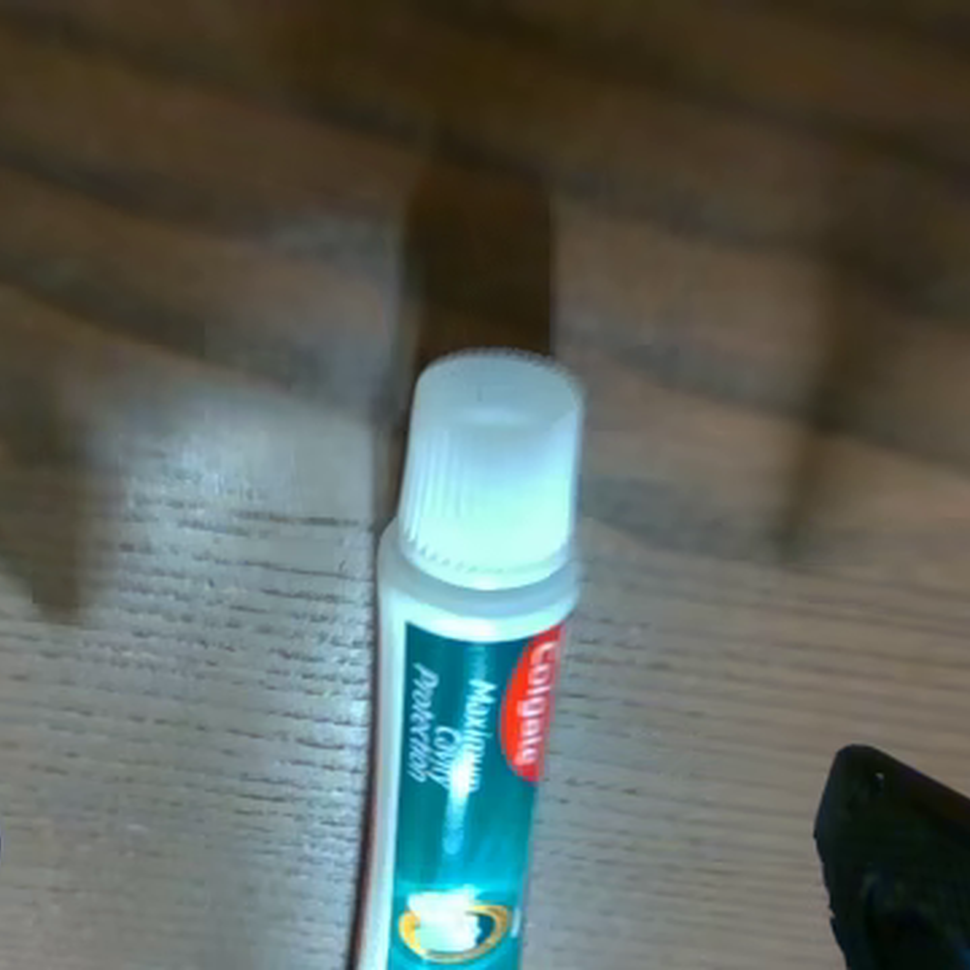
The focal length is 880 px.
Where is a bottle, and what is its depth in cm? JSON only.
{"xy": [475, 548], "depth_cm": 8.4}
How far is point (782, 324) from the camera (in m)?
0.095
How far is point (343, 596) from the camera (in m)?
0.113
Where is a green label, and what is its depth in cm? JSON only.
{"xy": [475, 723], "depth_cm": 9.3}
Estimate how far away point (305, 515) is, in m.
0.107
